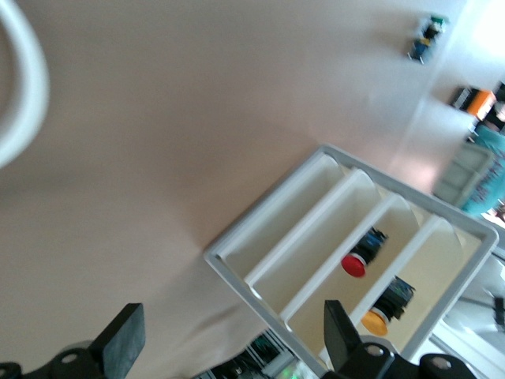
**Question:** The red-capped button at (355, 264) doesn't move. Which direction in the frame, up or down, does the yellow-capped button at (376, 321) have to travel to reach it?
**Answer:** up

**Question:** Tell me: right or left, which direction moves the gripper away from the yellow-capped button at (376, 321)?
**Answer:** left

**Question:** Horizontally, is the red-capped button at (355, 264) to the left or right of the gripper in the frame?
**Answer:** right

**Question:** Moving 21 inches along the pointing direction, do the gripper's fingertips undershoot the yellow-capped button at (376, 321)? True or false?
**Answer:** False.

